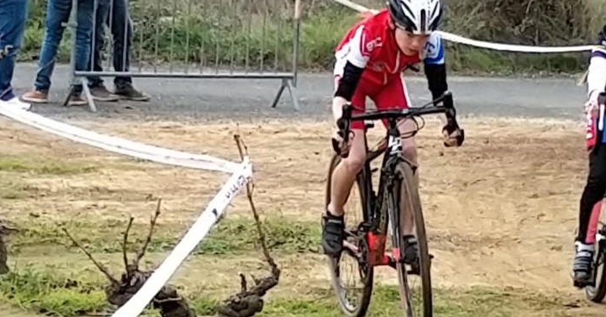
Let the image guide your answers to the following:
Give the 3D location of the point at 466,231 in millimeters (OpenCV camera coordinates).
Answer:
(1061, 471, 9659)

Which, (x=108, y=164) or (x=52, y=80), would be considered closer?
(x=108, y=164)

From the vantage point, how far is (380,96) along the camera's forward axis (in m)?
7.33

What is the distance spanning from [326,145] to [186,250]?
754 cm

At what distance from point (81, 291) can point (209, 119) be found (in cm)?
684

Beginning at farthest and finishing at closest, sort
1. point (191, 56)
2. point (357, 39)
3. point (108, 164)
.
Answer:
point (191, 56), point (108, 164), point (357, 39)

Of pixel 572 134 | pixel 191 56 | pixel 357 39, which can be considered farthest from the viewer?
pixel 191 56

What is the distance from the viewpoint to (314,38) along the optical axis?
1886 centimetres

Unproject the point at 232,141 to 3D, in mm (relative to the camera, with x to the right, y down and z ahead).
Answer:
(-600, -144, 12805)

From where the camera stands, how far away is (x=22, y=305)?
721 centimetres

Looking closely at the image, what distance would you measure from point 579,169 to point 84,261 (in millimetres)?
5163

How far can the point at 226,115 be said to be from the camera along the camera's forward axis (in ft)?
47.6

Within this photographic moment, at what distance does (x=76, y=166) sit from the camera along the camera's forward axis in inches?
438

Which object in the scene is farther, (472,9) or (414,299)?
(472,9)

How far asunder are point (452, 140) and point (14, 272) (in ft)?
7.97

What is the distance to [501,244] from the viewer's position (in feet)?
30.5

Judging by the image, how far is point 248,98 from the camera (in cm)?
1578

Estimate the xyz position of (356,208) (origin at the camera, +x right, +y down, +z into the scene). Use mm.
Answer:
(278, 260, 7712)

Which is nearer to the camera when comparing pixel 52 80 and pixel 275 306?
pixel 275 306

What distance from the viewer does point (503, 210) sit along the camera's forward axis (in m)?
10.4

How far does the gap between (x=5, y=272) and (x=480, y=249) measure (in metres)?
2.99

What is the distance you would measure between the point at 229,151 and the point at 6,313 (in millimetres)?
5352

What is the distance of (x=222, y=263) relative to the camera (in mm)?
8335
